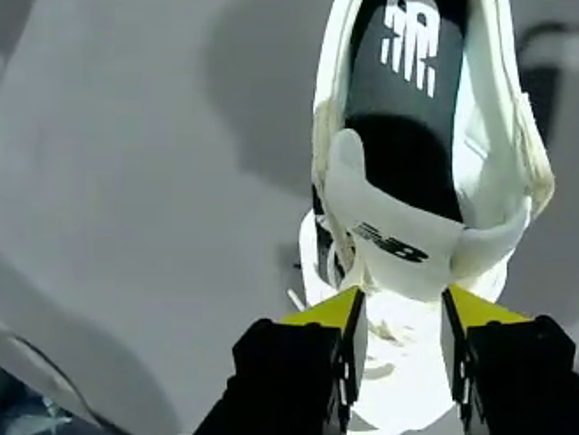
> Where along the depth axis is the spot at <403, 25>, counting from the camera in inches?
Roughly 6.4 inches
> Based on this photo, what's the distance between the spot at <308, 39> and the shoe tongue at <393, 229> in inches?
Roughly 6.2 inches
> Estimate the camera's range to the spot at <215, 80>. I need it in inches.
Roughly 9.2 inches
